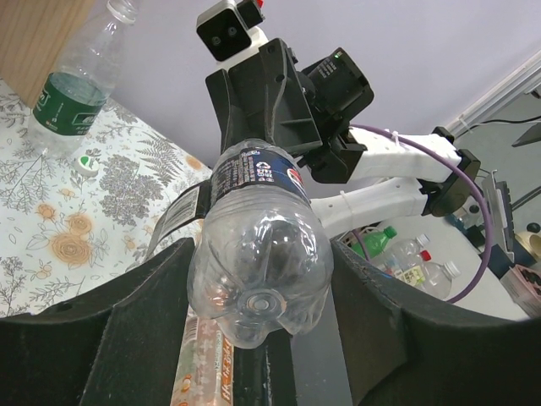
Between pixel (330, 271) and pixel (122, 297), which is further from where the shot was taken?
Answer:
Pixel (330, 271).
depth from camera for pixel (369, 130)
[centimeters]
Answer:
46.5cm.
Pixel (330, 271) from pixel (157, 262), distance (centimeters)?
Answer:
6.3cm.
